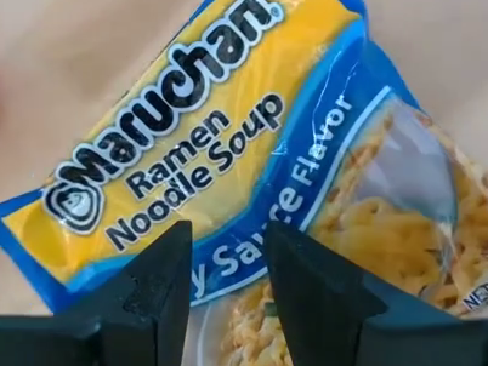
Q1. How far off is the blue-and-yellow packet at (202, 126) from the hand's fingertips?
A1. 3 centimeters away.

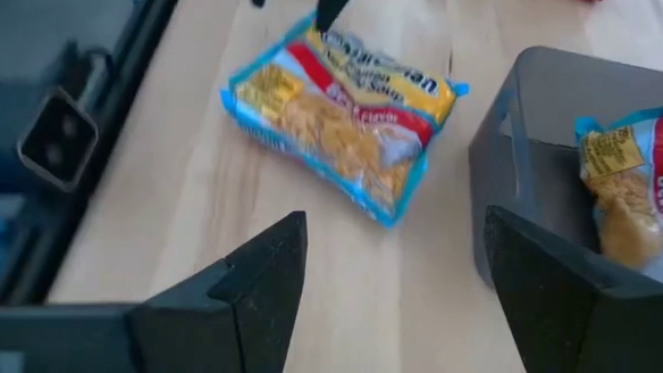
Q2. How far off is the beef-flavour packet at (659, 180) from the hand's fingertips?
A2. 19 centimeters away.

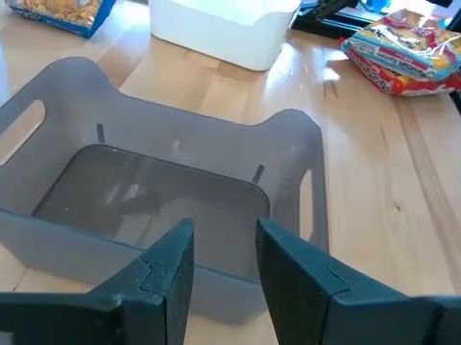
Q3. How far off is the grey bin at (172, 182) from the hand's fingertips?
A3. 16 centimeters away.

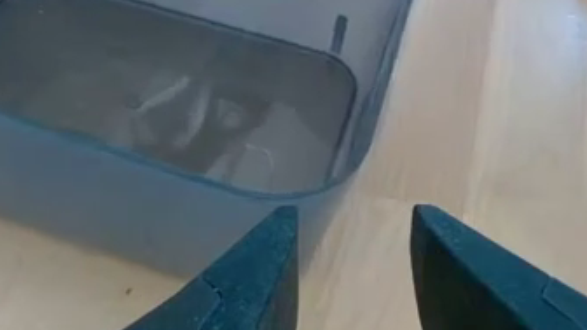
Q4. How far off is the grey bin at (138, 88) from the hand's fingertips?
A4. 16 centimeters away.

